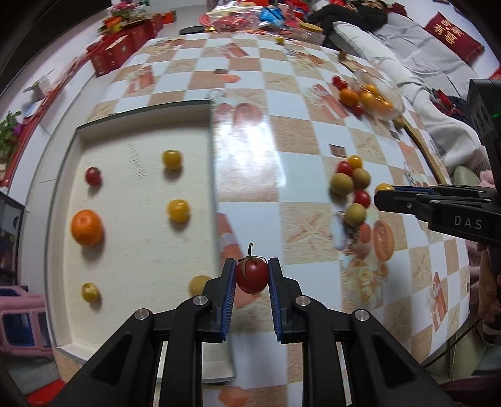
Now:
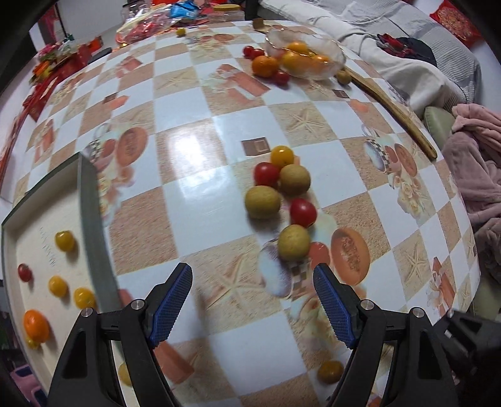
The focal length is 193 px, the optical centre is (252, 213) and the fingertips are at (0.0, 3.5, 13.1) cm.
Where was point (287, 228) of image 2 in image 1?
[354, 204]
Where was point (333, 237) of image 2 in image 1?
[375, 223]
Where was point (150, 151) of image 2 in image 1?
[264, 125]
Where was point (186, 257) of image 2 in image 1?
[284, 203]
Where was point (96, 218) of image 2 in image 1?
[211, 155]
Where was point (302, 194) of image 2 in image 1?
[364, 189]
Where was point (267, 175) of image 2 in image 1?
[346, 170]
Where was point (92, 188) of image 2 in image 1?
[212, 132]
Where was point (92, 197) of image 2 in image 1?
[212, 137]
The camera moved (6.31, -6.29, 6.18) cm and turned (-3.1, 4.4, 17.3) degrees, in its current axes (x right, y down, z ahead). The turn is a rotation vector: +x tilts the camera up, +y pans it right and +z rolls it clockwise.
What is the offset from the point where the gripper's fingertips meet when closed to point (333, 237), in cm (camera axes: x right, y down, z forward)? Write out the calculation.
Match in image 1: (375, 223)
Lens distortion: too large to triangulate
Depth ≈ 15.7 cm
Right of the camera ≈ 7.0 cm
Down from the camera ≈ 2.0 cm
Offset = (right, down, depth) − fingertips = (7.0, 2.0, 15.7) − (0.0, 3.5, 13.1) = (7.0, -1.5, 2.6) cm
Between the fingers? no
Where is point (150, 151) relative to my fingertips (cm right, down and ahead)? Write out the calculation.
Match in image 1: (264, 125)
Lens distortion: too large to triangulate
Depth ≈ 16.7 cm
Right of the camera ≈ -10.2 cm
Down from the camera ≈ -6.2 cm
Offset = (right, down, depth) − fingertips = (-10.2, -6.2, 16.7) − (0.0, 3.5, 13.1) = (-10.2, -9.7, 3.6) cm
Between the fingers? no
